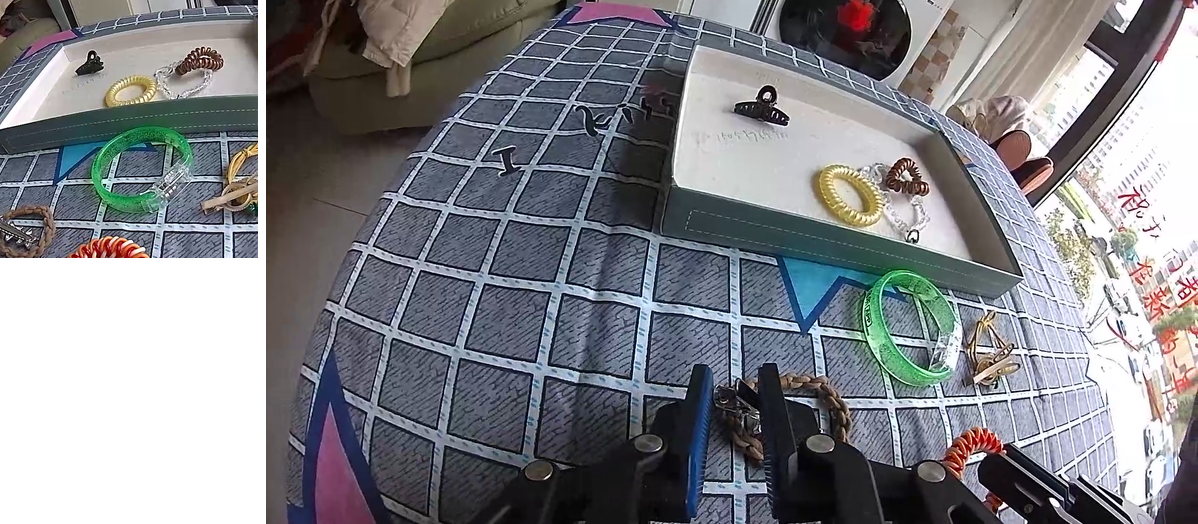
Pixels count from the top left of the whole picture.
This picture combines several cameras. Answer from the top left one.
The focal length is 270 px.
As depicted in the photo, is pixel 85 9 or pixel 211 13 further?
pixel 85 9

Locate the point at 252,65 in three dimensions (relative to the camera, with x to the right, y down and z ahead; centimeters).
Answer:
(13.7, -8.0, 28.5)

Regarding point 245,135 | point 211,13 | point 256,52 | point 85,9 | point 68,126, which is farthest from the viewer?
point 85,9

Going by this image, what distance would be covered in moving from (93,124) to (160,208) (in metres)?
0.09

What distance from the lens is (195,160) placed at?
0.647ft

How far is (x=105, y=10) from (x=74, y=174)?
3.495 feet

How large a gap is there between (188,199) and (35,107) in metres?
0.23

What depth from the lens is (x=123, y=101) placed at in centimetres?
26.4

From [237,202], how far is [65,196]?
0.13 metres

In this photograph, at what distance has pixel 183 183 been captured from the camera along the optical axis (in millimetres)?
182

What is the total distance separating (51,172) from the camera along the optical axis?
23.2 centimetres

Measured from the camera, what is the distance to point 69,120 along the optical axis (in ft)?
0.75

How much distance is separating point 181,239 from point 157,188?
3.6 centimetres

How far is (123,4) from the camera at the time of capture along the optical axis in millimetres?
1082

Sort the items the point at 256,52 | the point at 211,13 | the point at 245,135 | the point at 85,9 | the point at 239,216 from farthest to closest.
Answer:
the point at 85,9, the point at 211,13, the point at 256,52, the point at 245,135, the point at 239,216

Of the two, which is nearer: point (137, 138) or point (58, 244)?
point (58, 244)

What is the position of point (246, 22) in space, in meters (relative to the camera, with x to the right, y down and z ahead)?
(0.156, -0.159, 0.335)

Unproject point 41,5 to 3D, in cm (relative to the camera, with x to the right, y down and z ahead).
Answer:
(-43.8, -66.1, 124.4)

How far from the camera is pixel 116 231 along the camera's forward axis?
0.17 m

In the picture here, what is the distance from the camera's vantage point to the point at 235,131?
210 mm

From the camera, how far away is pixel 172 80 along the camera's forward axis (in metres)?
0.29

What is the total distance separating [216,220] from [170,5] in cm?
138.8

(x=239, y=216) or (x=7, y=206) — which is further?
(x=7, y=206)
